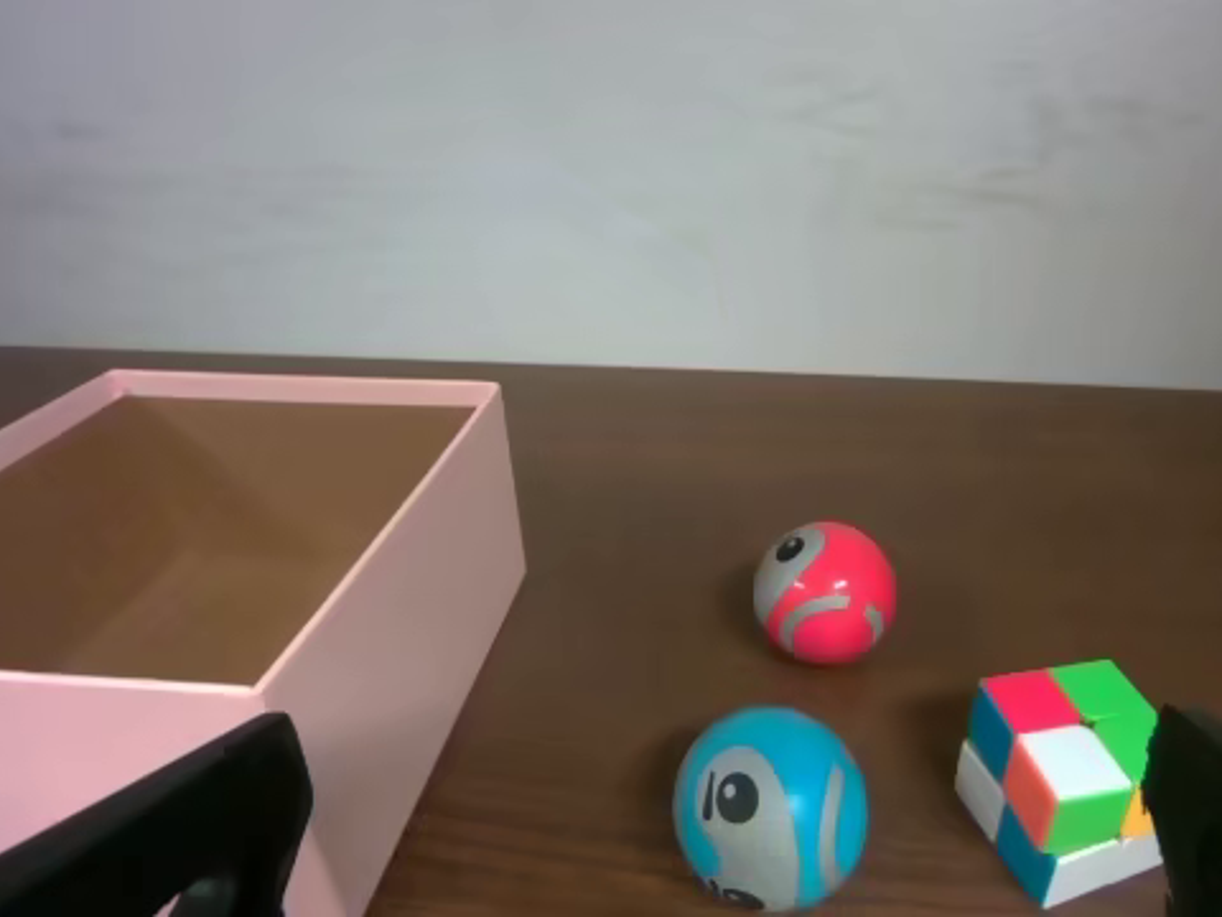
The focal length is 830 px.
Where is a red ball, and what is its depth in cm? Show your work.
Pixel: (826, 592)
Endpoints: (824, 520), (824, 663)
Apparent size = 663 - 520 = 143 px
True size: about 5.8 cm
Depth = focal length * true size / apparent size = 830 * 5.8 / 143 = 33.7 cm
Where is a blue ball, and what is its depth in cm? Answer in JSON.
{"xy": [767, 803], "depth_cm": 23.2}
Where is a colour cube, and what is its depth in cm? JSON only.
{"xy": [1062, 775], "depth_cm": 24.3}
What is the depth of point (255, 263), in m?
0.64
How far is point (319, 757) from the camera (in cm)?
22.6
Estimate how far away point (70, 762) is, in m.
0.22
